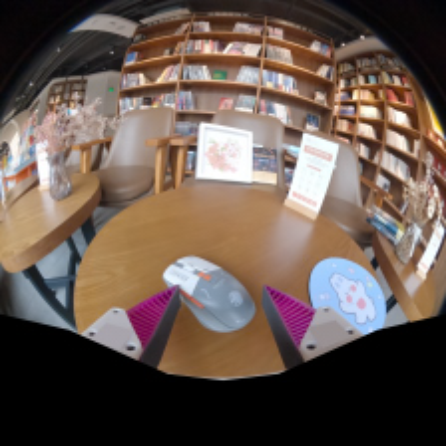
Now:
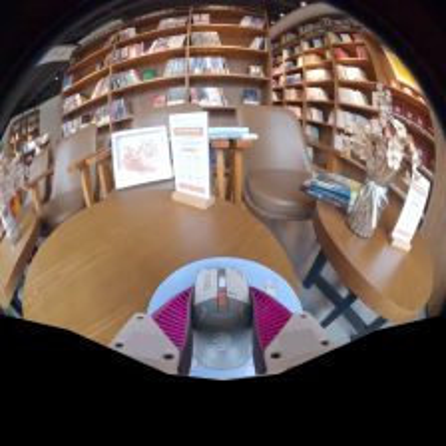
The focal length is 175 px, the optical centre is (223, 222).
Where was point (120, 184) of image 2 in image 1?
[201, 174]
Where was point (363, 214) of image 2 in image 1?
[406, 246]
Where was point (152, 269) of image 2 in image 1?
[296, 259]
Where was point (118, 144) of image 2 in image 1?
[205, 135]
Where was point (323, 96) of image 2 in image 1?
[372, 134]
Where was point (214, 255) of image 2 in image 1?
[334, 256]
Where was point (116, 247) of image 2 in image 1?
[251, 235]
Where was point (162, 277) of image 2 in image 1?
[307, 266]
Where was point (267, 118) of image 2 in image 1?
hidden
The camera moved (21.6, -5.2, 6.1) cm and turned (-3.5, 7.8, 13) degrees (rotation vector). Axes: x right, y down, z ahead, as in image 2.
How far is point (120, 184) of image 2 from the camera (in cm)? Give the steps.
In image 1: (201, 174)
Lens distortion: too large to triangulate
Depth ≈ 70.6 cm
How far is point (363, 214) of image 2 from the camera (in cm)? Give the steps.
In image 1: (406, 246)
Lens distortion: too large to triangulate
Depth ≈ 29.6 cm
